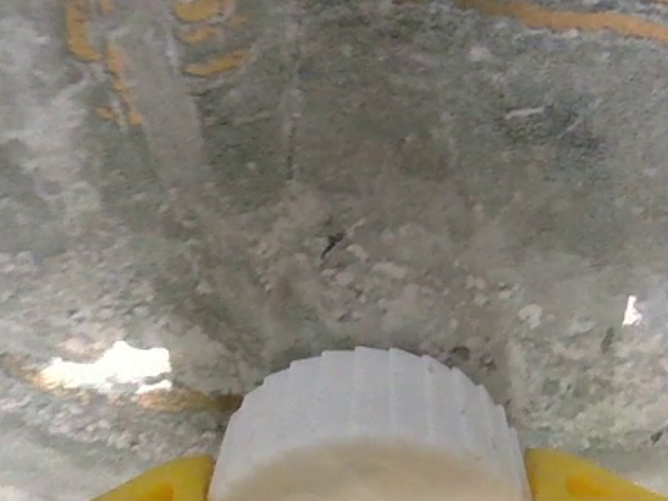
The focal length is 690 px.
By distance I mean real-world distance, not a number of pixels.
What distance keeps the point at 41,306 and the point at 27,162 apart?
0.79 inches

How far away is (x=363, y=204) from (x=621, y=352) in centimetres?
3.9

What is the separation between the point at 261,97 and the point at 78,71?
20 millimetres

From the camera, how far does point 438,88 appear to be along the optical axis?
0.242 feet

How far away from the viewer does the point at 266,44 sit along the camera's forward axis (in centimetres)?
7.3

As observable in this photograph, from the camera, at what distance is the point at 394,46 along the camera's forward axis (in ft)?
0.24

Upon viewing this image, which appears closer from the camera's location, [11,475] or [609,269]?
[609,269]

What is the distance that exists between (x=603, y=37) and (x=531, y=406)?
49 millimetres

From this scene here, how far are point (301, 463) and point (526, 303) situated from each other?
0.110 feet

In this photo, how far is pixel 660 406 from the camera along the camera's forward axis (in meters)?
0.09

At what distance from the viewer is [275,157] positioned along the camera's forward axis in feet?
0.26

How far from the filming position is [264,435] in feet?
0.26

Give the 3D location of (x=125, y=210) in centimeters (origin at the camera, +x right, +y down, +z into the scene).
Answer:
(-2.5, -0.5, 8.4)

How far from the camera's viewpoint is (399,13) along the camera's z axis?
0.07 meters

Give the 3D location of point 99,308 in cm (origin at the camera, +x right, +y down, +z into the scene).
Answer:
(-3.0, 0.8, 9.0)

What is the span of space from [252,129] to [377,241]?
20 millimetres

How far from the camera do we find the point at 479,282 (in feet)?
0.28

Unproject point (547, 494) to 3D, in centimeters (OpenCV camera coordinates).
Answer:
(2.5, 2.8, 7.8)

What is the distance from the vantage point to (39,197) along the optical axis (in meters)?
0.08

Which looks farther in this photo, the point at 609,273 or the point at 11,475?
the point at 11,475
